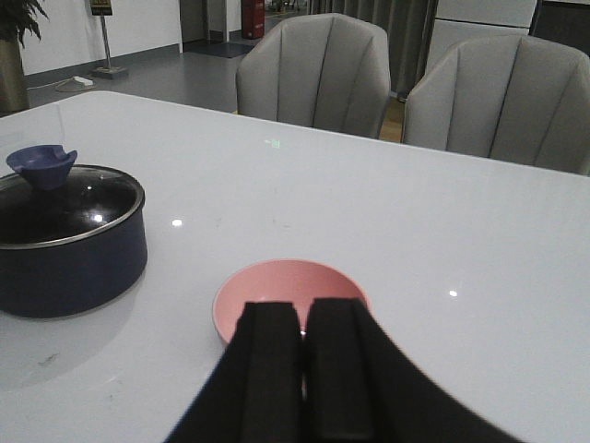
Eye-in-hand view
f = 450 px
How far does the camera sit from the spot at pixel column 314, row 122 (m)? Leave out the unit. 1.423
How far does the camera sit from the spot at pixel column 303, row 284 (m)? Leave out the unit. 0.438
How far does the camera sit from the spot at pixel column 444, row 344 (m)? Leave out the unit. 0.435
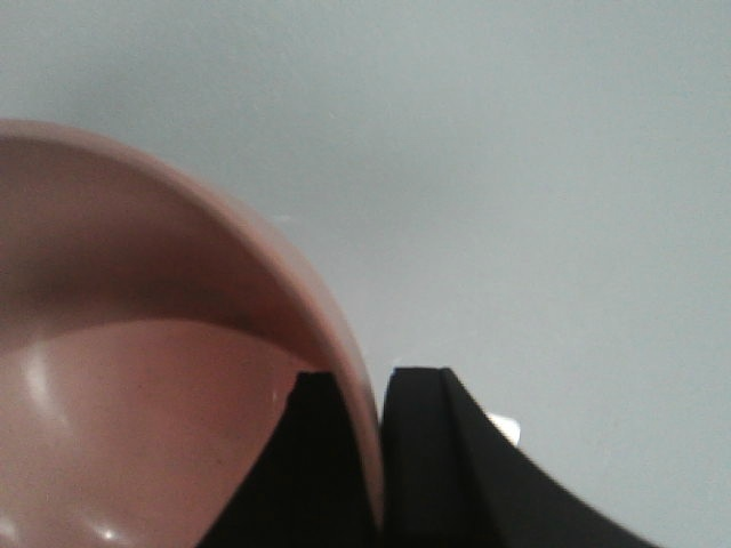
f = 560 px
How far does the camera sit from the spot at pixel column 343, row 355 (m)? Leave out the unit. 0.203
How far does the camera sit from the spot at pixel column 147, row 478 (m)? Leave out the unit. 0.154
How far does the camera sit from the spot at pixel column 701, row 360 (m)? Leave out the unit. 0.243
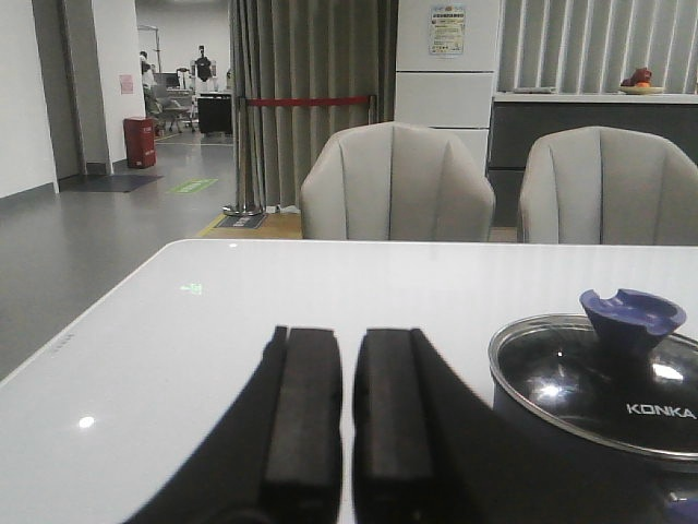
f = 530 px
How far does the camera sit from the spot at pixel column 632, row 275 (m)? Leave out the unit. 0.766
How far does the camera sit from the spot at pixel column 344, row 499 (m)? Leave out the unit. 0.339
How far does the camera sit from the spot at pixel column 548, row 192 (m)? Leave out the unit. 1.274
